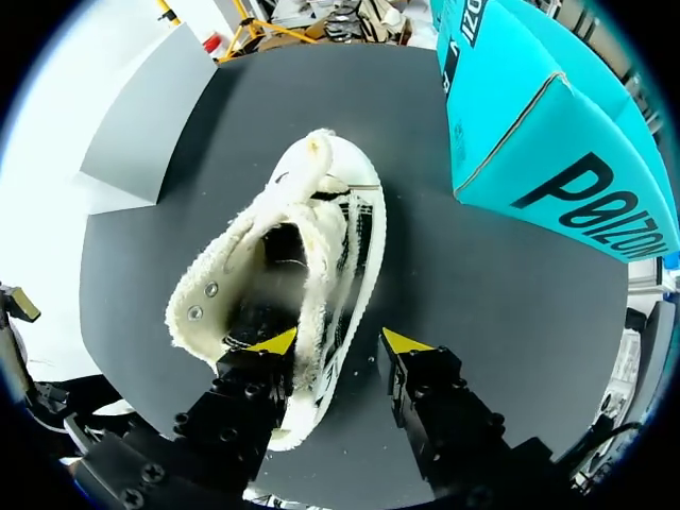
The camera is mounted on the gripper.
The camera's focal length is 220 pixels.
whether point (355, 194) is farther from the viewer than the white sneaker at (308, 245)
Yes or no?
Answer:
Yes.
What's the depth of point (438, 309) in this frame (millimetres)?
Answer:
171
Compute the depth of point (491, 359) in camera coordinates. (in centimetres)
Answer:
15.6
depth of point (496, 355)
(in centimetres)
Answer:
15.6
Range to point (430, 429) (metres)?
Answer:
0.047
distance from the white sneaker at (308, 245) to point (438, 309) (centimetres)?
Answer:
12.8
